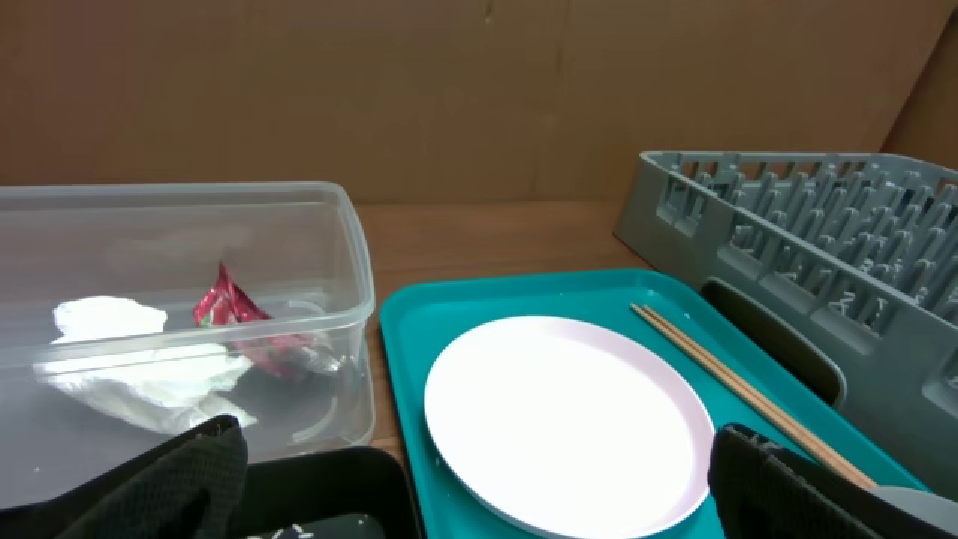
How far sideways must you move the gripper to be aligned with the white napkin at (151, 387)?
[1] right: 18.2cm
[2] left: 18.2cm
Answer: 2
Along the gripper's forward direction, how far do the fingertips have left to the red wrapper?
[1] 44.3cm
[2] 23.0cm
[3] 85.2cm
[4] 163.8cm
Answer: 2
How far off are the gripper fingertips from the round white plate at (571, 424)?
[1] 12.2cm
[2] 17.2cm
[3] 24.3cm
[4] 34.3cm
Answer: 3
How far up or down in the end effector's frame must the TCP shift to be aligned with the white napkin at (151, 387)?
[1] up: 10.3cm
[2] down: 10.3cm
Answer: 2
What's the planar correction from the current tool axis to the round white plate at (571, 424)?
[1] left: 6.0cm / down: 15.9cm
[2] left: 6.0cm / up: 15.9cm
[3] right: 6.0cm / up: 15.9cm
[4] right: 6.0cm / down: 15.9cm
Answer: 4
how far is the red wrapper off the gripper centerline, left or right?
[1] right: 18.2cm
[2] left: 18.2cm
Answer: 2
